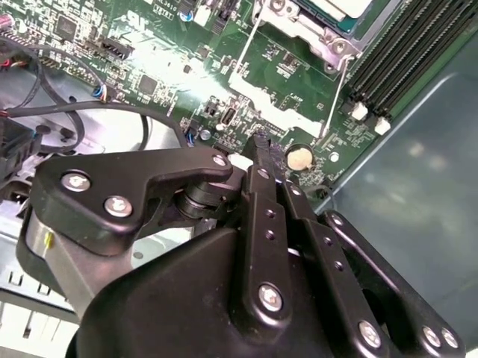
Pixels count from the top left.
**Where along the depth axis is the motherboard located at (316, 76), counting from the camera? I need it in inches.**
7.8

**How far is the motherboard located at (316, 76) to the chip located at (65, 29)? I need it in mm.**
165

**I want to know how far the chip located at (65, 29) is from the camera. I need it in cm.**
18.6

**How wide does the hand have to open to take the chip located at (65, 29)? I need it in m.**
0.013

